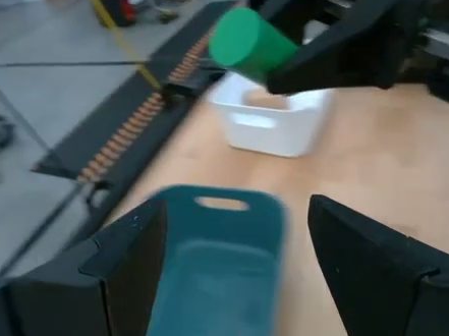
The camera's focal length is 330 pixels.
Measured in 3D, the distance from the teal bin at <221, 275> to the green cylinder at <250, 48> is twenty-five centimetres.
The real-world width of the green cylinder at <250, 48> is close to four centimetres.
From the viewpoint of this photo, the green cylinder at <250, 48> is fifteen centimetres away.
